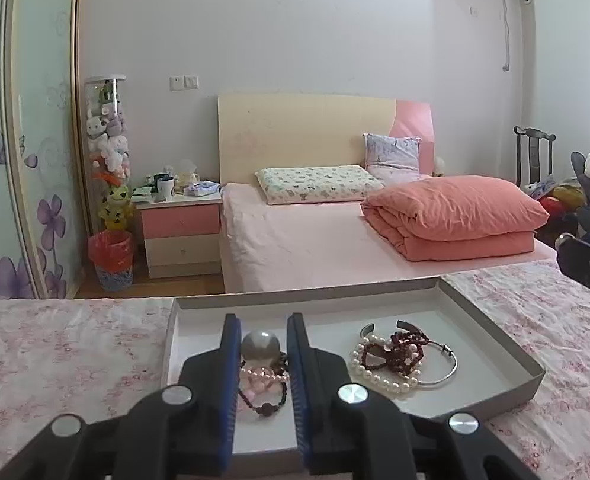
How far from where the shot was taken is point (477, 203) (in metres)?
1.276

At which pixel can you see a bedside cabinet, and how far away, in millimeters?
(180, 230), 1934 millimeters

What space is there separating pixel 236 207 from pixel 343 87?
1136mm

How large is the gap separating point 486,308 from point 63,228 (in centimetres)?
193.4

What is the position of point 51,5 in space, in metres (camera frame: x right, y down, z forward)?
(-1.239, -1.237, 1.286)

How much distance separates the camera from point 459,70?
7.915 feet

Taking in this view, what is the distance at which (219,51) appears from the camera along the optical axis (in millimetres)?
1981

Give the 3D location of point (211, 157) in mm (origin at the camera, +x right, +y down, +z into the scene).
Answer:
(-516, -514, 2198)

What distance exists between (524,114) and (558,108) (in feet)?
1.362

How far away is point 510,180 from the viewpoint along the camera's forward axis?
286.6 centimetres

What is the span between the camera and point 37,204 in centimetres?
135.3

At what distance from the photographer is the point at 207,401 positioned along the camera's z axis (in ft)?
0.243

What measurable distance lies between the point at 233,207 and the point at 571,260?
68.24 inches

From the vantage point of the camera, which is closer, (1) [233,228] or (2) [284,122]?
(1) [233,228]

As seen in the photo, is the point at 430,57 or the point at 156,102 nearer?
the point at 156,102

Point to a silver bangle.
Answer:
(441, 369)

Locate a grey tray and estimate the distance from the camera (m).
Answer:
[509, 351], 0.312 m

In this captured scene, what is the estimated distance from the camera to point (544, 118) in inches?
96.15

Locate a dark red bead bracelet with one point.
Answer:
[405,345]

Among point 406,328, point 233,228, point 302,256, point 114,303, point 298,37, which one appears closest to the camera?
point 406,328

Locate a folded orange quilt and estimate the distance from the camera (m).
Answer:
(455, 212), 1.246 m

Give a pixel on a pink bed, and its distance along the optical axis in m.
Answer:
(325, 236), 1.501 m

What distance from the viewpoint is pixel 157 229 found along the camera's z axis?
190.2 cm
